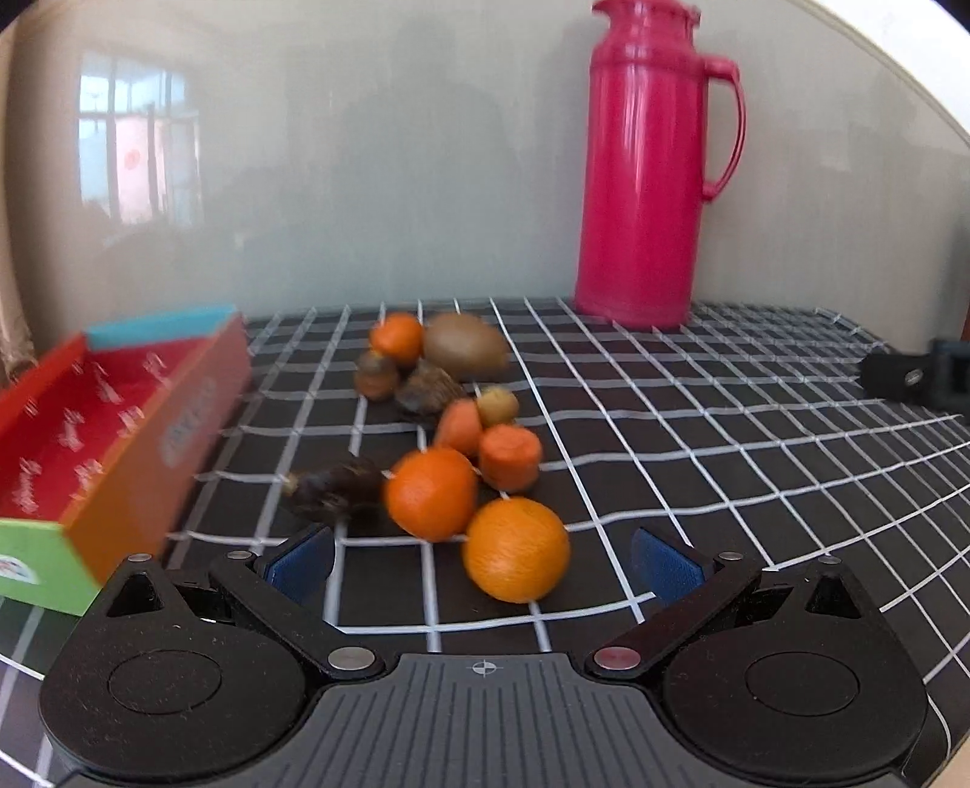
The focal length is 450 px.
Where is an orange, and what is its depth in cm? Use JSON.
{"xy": [516, 548], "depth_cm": 15.2}
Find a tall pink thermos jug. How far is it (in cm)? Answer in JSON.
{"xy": [648, 187], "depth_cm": 38.1}
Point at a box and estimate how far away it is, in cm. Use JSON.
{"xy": [109, 430], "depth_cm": 24.6}
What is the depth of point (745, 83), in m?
0.41
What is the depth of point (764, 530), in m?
0.19
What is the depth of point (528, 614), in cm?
16.0
